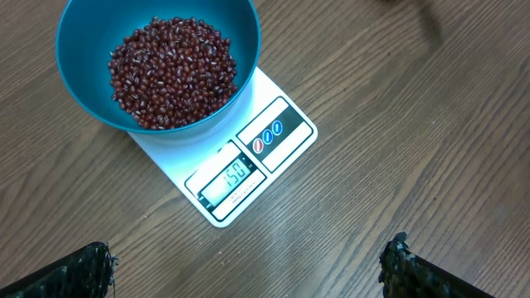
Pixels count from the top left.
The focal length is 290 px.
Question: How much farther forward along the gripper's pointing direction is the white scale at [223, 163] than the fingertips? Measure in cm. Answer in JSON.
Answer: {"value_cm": 19.4}

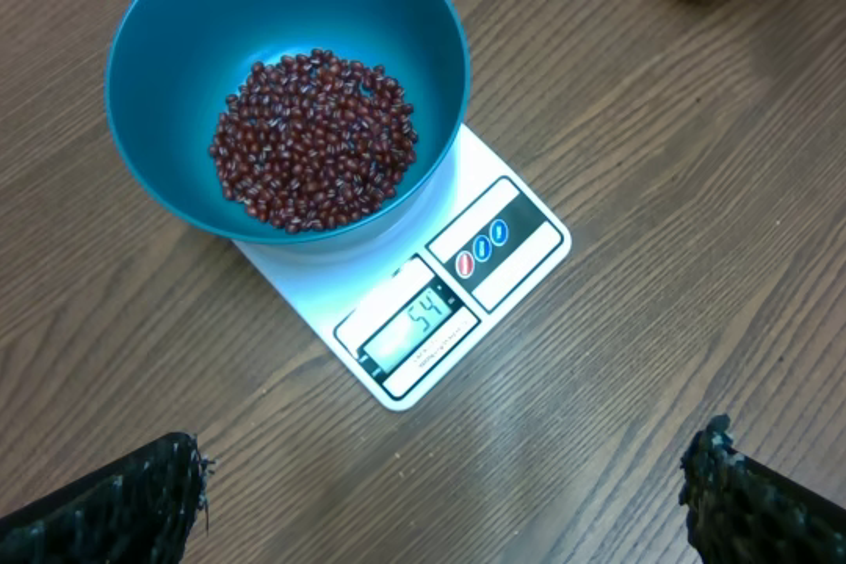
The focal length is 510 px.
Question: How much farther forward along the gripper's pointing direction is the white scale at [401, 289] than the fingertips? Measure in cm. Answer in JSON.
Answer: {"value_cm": 19.5}

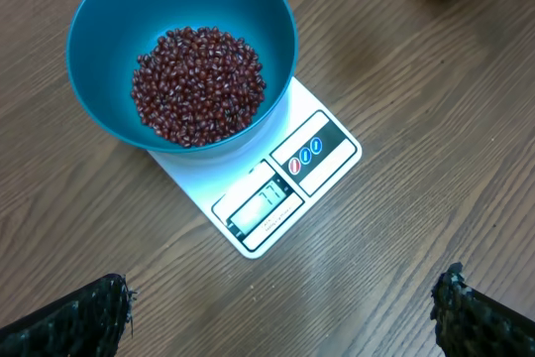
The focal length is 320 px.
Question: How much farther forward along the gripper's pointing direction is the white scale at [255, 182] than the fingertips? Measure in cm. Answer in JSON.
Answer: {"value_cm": 19.5}

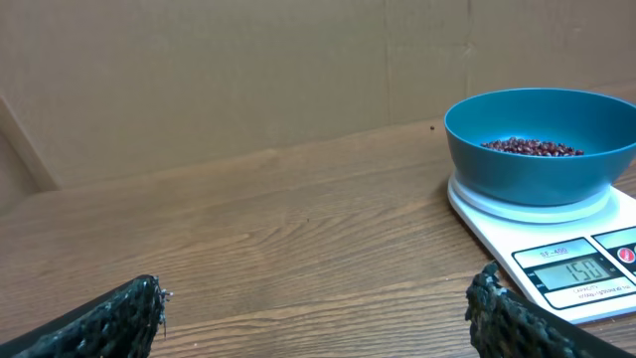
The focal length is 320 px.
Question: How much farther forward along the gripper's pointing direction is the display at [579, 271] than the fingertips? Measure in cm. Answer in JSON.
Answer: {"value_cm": 12.8}

